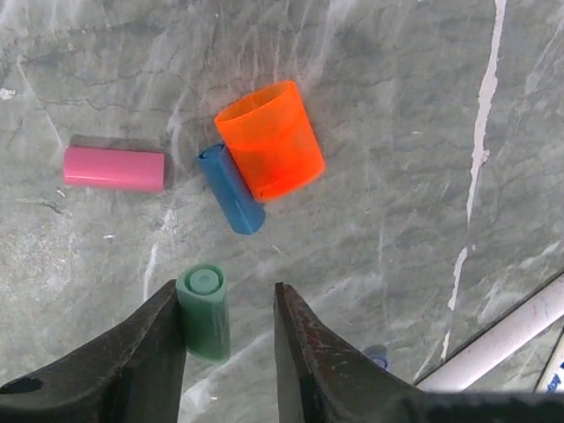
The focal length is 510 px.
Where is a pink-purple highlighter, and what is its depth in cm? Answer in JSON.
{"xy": [95, 166], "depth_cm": 15.6}
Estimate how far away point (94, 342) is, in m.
0.097
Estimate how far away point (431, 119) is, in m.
0.177
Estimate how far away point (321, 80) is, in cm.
16.4
